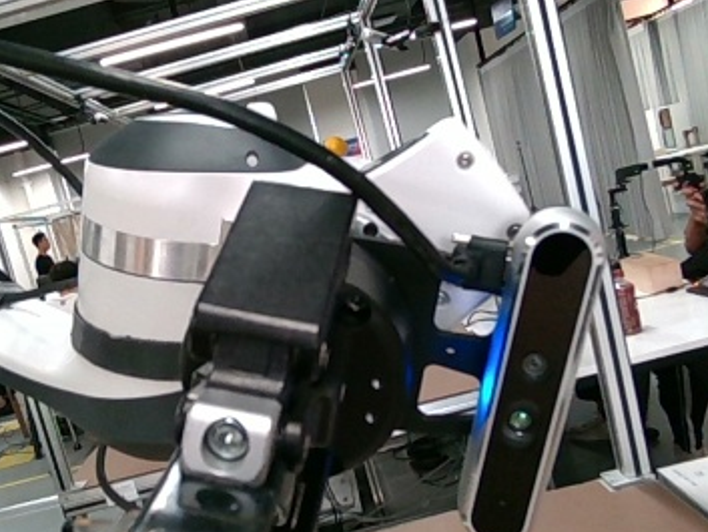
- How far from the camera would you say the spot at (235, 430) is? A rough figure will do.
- 5 inches
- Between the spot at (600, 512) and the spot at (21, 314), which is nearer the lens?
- The spot at (21, 314)
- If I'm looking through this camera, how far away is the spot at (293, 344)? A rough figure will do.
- 6 inches
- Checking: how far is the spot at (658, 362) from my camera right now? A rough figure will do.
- 82 inches
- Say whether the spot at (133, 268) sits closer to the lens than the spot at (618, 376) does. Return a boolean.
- True
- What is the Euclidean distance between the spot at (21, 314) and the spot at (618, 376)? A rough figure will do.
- 42 inches
